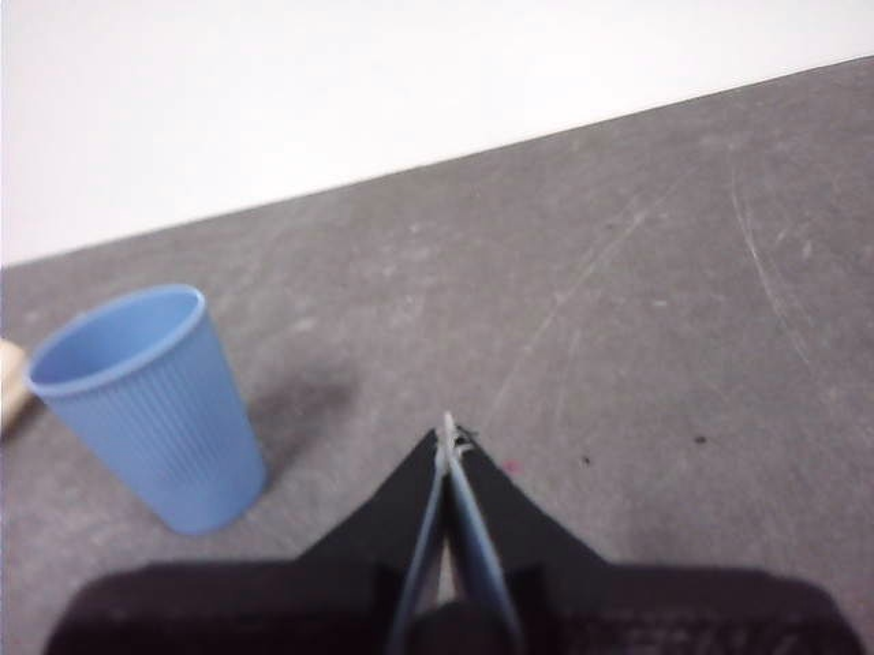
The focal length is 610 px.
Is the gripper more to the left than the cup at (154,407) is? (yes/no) No
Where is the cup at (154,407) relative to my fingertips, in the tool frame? 12.8 cm left, 5.9 cm down and 12.4 cm forward
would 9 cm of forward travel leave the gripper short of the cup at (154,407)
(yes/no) Yes
